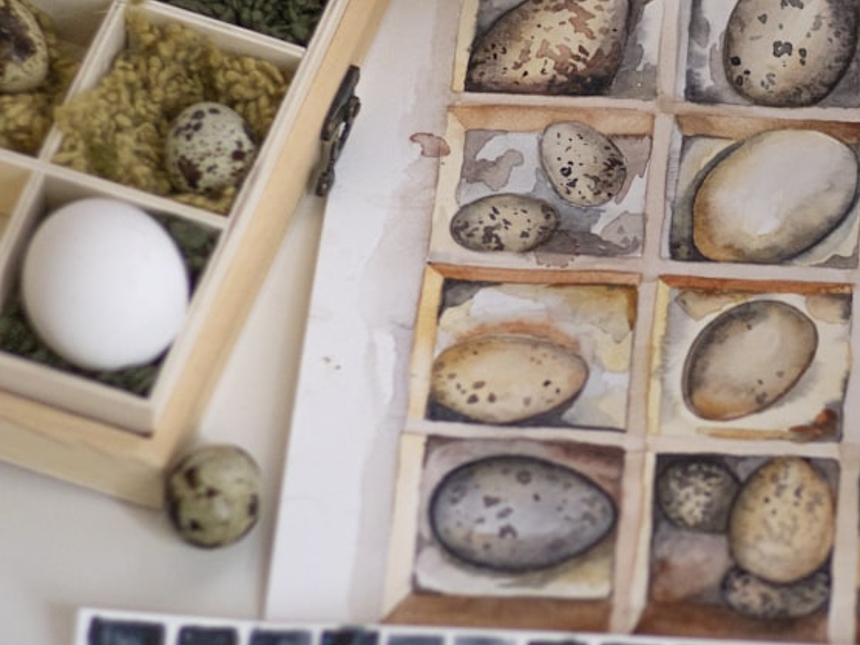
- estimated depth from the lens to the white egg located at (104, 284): 0.750 m.
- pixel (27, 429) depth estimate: 0.762 m.
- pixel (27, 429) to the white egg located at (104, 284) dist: 0.052 m.
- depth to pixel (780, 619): 0.765 m.
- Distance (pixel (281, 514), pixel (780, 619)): 0.156 m.
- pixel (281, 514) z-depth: 0.773 m.
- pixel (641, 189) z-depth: 0.826 m.
